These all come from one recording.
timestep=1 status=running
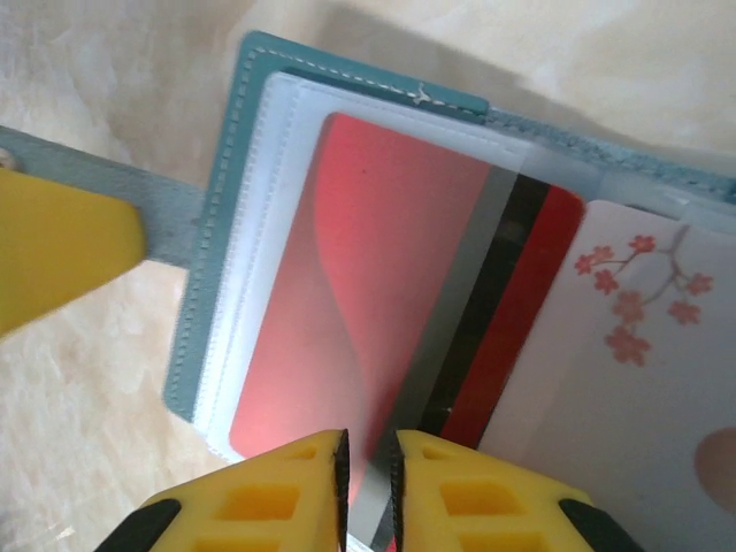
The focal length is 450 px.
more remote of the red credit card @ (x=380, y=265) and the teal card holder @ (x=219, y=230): the teal card holder
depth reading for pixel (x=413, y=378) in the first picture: 8.8 cm
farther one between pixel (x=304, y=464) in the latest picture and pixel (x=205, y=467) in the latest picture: pixel (x=205, y=467) in the latest picture
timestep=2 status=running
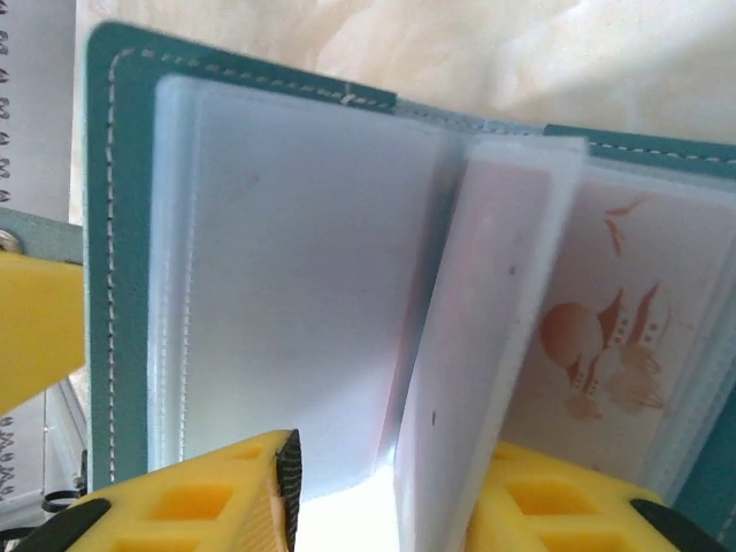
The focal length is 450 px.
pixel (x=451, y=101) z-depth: 11.9 cm
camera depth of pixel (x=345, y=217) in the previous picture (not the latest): 9.1 cm
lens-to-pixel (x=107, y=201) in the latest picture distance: 7.0 cm
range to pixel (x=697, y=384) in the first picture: 6.3 cm
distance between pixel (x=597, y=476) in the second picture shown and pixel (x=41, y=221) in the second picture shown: 12.7 cm
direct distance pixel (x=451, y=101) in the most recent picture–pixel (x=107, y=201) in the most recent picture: 8.7 cm
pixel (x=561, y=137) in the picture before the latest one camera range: 8.6 cm
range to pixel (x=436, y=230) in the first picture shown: 8.3 cm
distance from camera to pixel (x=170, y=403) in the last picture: 8.7 cm
